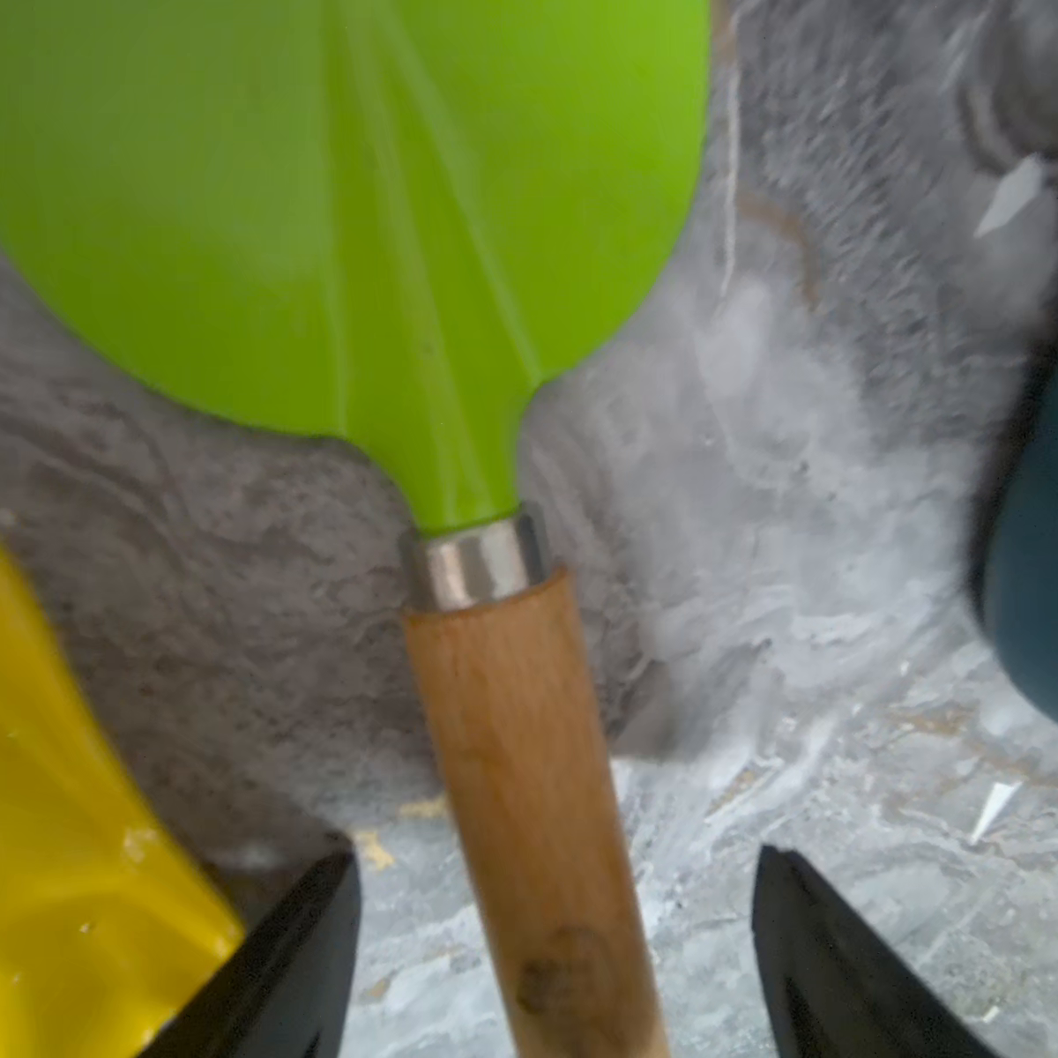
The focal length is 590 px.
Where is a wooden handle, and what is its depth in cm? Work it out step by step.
Pixel: (592, 1019)
Edge pixels: (463, 844), (617, 812)
Span in the image = √((617 - 463)² + (844 - 812)²) = 157 px
True span ≈ 1.9 cm
Distance = focal length · true span / span in the image = 590 · 1.9 / 157 = 7.1 cm
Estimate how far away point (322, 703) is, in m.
0.082
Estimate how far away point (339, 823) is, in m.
0.090
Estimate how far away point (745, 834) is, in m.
0.120
